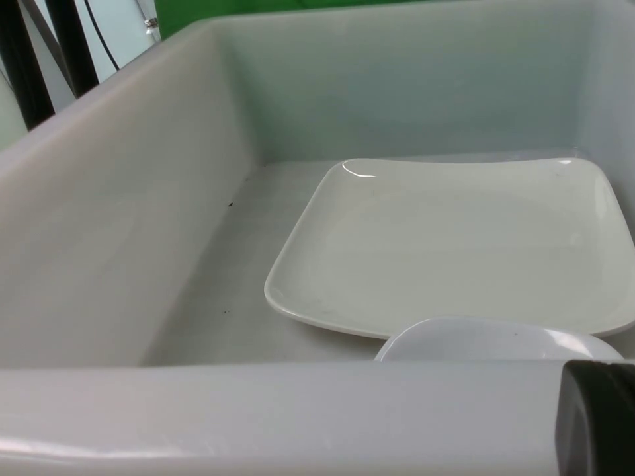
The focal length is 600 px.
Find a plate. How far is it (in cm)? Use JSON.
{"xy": [493, 240], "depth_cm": 46.1}
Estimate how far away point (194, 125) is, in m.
0.49
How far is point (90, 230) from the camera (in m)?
0.34
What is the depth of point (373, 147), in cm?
61.3
